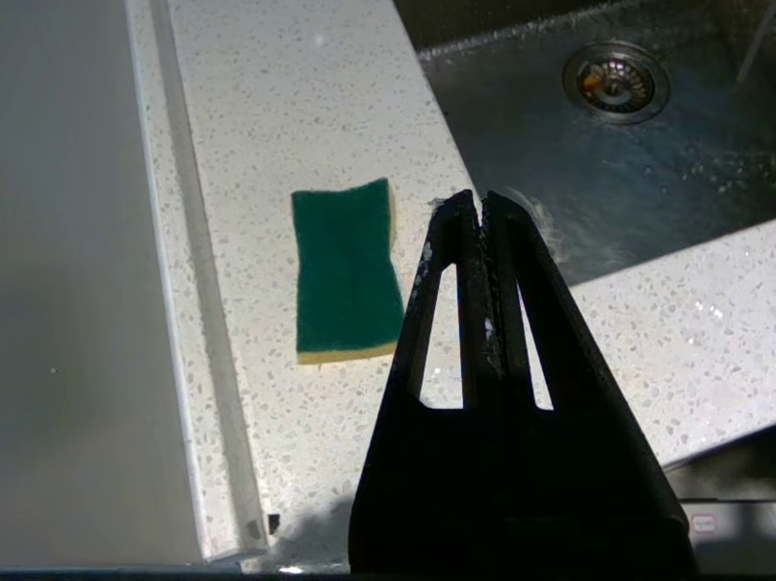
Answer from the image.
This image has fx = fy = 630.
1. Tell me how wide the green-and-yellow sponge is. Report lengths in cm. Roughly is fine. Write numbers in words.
five centimetres
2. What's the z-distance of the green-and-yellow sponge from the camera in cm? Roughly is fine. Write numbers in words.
thirty-four centimetres
